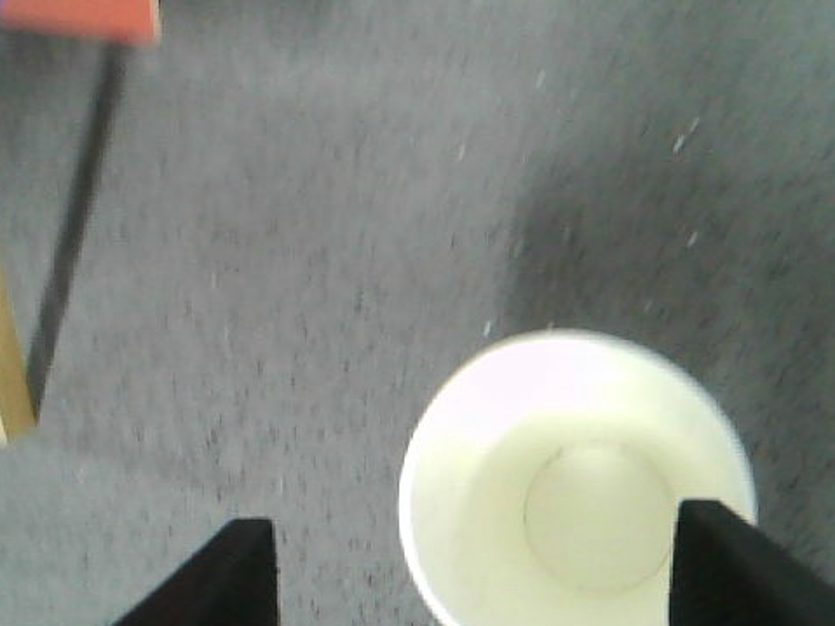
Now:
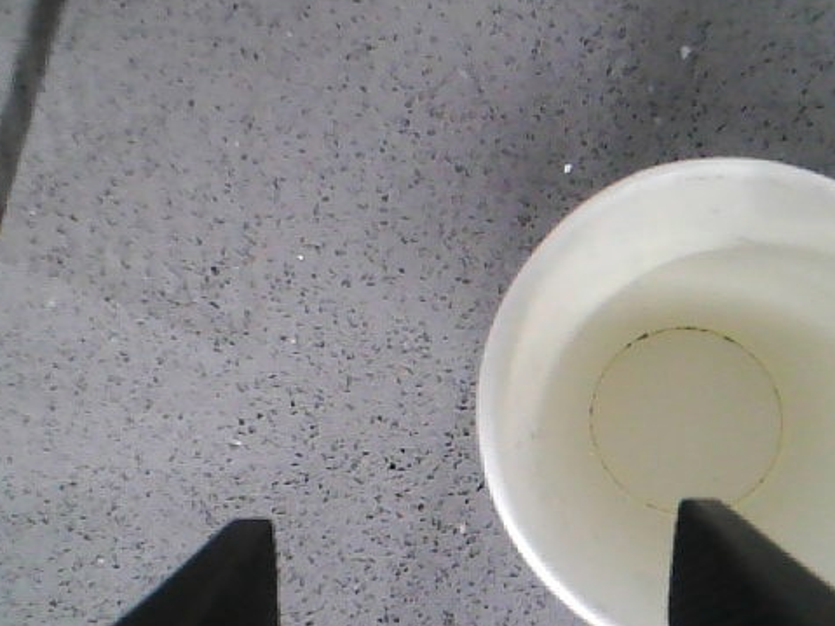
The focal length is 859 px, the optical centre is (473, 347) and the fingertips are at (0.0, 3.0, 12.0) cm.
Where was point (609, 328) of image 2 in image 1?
[524, 448]
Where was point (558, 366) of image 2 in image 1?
[475, 482]
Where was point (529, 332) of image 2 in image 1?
[438, 461]
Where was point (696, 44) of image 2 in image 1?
[573, 229]
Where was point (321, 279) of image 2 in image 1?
[300, 434]
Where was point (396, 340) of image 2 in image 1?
[365, 477]
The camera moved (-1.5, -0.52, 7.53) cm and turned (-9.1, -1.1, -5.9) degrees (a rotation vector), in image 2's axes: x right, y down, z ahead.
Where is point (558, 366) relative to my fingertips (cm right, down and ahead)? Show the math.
In image 1: (475, 482)
Lens distortion: small
Corrected for the turn = (475, 482) rotated by (9.1, 1.1, 5.9) degrees = (485, 345)
Shift in x = 485 - 558 = -73 px
Pixels from centre = 485 - 473 = 12 px
Depth = (focal length × move right - pixels from centre × move ahead) / shift = (859 × (-1.5) - 12 × 7.53) / (-73) = (-1288.5 - 90.36) / (-73) = -1378.86 / (-73) = 18.9 cm
Right of the camera = (x - centre x) × depth / focal length = (558 - 473) × 18.9 / 859 = 1.9 cm
Down from the camera = (y - centre y) × depth / focal length = (366 - 347) × 18.9 / 859 = 0.4 cm
Offset = (right, down, depth) - fingertips = (1.9, 0.4, 18.9) - (0.0, 3.0, 12.0) = (1.9, -2.6, 6.9) cm
If I closed now, would that point be between the fingertips? no
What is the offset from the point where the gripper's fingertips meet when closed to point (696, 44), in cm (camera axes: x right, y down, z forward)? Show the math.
In image 1: (573, 229)
Lens distortion: small
Corrected for the turn = (573, 229) rotated by (9.1, 1.1, 5.9) degrees = (613, 98)
Shift in x = 613 - 696 = -83 px
Pixels from centre = 613 - 473 = 140 px
Depth = (focal length × move right - pixels from centre × move ahead) / shift = (859 × (-1.5) - 140 × 7.53) / (-83) = (-1288.5 - 1054.2) / (-83) = -2342.7 / (-83) = 28.2 cm
Right of the camera = (x - centre x) × depth / focal length = (696 - 473) × 28.2 / 859 = 7.3 cm
Down from the camera = (y - centre y) × depth / focal length = (44 - 347) × 28.2 / 859 = -9.9 cm
Offset = (right, down, depth) - fingertips = (7.3, -9.9, 28.2) - (0.0, 3.0, 12.0) = (7.3, -12.9, 16.2) cm
If I closed now, would that point be between the fingertips? no
